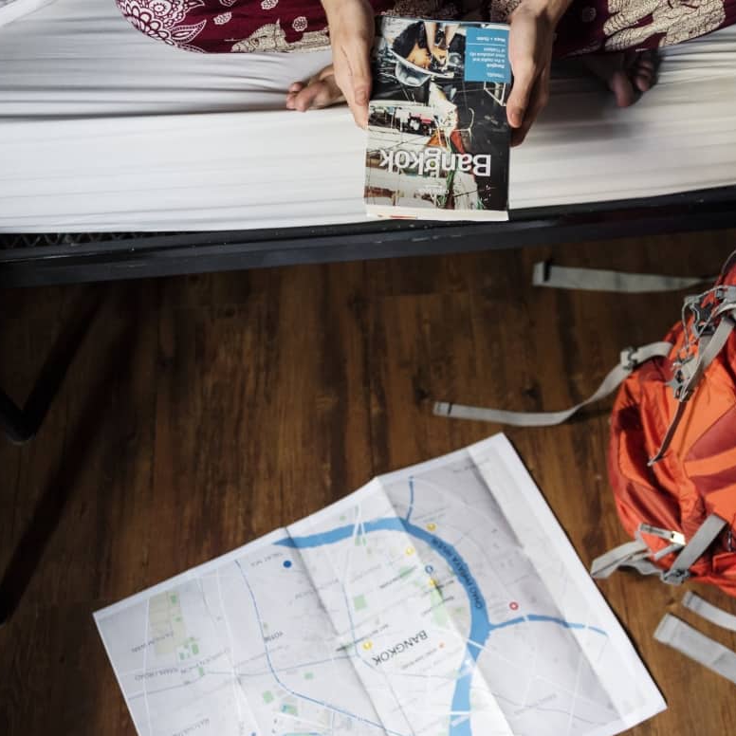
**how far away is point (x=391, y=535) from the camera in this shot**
Roughly 5.8ft

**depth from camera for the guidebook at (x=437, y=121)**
Roughly 4.9ft

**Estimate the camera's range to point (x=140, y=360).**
Roughly 6.3ft

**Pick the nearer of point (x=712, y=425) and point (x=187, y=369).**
Point (x=712, y=425)

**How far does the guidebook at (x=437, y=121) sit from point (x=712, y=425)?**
Roughly 1.5ft

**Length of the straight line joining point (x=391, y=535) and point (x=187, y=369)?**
Roughly 1.2ft

